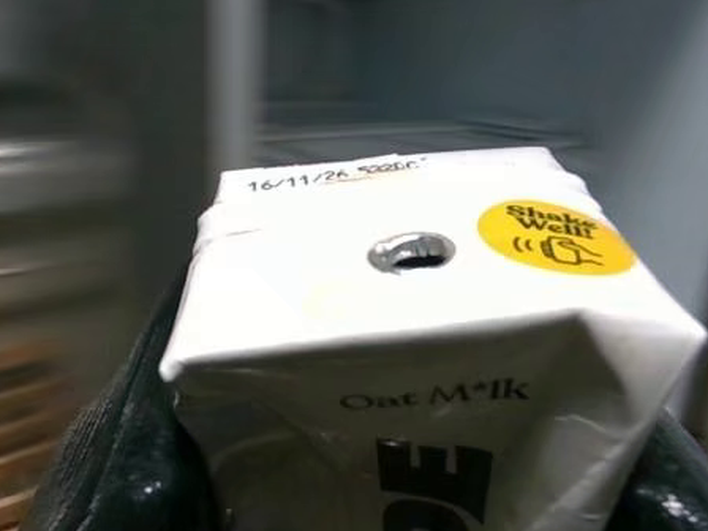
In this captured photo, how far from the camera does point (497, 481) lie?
0.063 m

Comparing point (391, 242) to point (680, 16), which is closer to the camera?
point (391, 242)

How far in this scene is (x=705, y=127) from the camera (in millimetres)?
420

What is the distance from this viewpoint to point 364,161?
0.265 feet

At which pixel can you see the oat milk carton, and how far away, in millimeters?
(429, 340), 55 millimeters

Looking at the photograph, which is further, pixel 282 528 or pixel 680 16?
pixel 680 16

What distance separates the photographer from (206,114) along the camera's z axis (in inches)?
6.62

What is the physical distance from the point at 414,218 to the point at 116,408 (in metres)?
0.036

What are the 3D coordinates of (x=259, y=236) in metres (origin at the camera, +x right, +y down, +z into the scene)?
(-0.010, -0.003, 0.069)

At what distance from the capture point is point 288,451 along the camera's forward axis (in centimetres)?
6.3

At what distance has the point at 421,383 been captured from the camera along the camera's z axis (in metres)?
0.058

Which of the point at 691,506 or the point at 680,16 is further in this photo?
the point at 680,16

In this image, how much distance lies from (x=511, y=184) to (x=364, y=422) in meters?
0.032

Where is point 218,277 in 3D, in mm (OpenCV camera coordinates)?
(-14, 1, 64)

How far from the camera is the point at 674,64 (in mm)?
426

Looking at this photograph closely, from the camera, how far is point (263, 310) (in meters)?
0.059

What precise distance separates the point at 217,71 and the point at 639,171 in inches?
14.37
